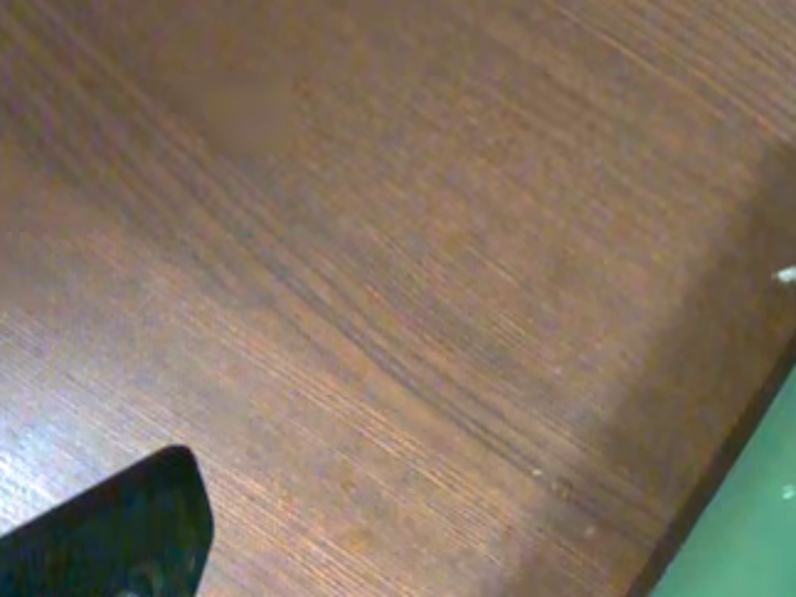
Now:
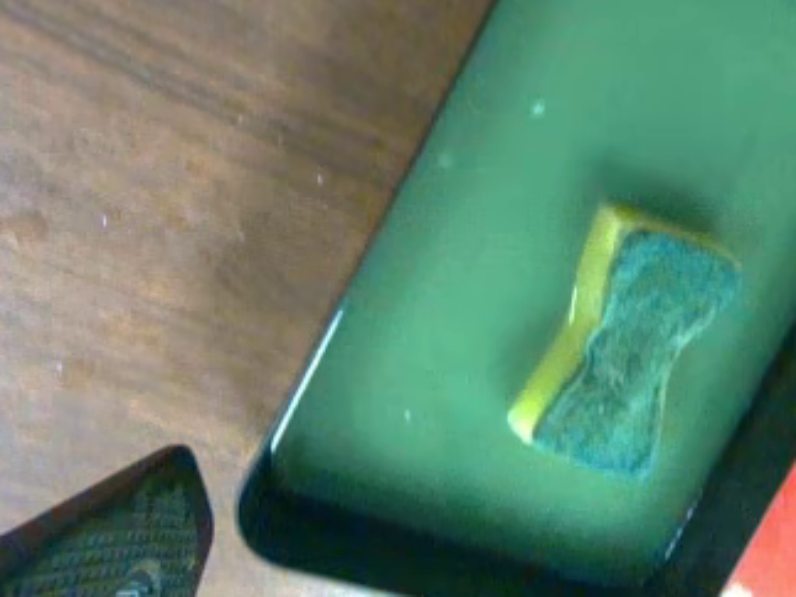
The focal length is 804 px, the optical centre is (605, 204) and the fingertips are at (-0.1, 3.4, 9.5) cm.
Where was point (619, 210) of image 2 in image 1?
out of view
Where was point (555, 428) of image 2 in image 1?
out of view
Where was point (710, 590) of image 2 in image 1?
out of view
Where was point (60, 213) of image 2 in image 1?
[384, 534]
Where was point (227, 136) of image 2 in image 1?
[523, 486]
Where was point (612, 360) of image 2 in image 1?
out of view
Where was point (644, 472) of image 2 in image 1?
out of view
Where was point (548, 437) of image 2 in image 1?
out of view
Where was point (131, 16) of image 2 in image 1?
[471, 381]
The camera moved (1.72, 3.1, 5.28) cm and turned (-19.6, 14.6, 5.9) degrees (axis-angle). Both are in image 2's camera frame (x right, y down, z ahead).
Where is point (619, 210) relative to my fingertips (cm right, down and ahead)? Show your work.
Match in image 1: out of view, so can't triangulate
Estimated depth ≈ 29.9 cm
Right of the camera = (x − centre x) × depth ÷ focal length = (619 − 605) × 29.9 ÷ 804 = 0.5 cm
Down from the camera = (y − centre y) × depth ÷ focal length = (210 − 204) × 29.9 ÷ 804 = 0.2 cm
Offset = (right, down, depth) − fingertips = (0.5, 0.2, 29.9) − (-0.1, 3.4, 9.5) = (0.6, -3.2, 20.4) cm
Between the fingers? no
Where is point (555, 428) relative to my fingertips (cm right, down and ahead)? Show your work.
Match in image 1: out of view, so can't triangulate
Estimated depth ≈ 29.2 cm
Right of the camera = (x − centre x) × depth ÷ focal length = (555 − 605) × 29.2 ÷ 804 = -1.8 cm
Down from the camera = (y − centre y) × depth ÷ focal length = (428 − 204) × 29.2 ÷ 804 = 8.1 cm
Offset = (right, down, depth) − fingertips = (-1.8, 8.1, 29.2) − (-0.1, 3.4, 9.5) = (-1.7, 4.7, 19.7) cm
Between the fingers? no
